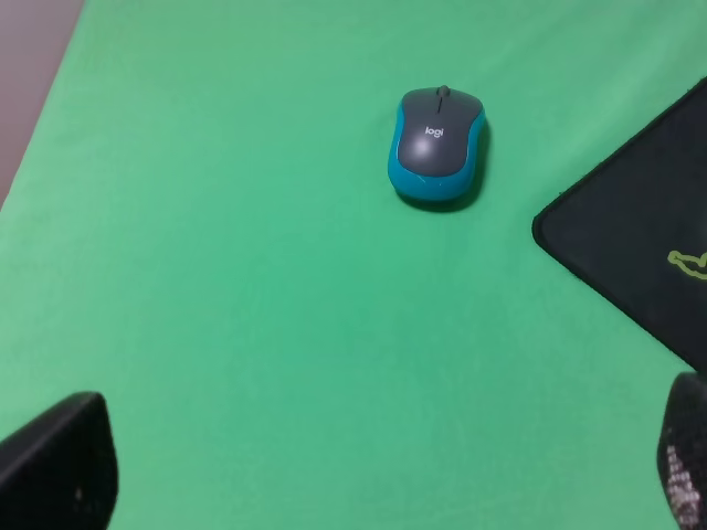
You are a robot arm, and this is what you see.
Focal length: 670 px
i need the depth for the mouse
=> 16.4 inches
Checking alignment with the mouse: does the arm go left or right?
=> right
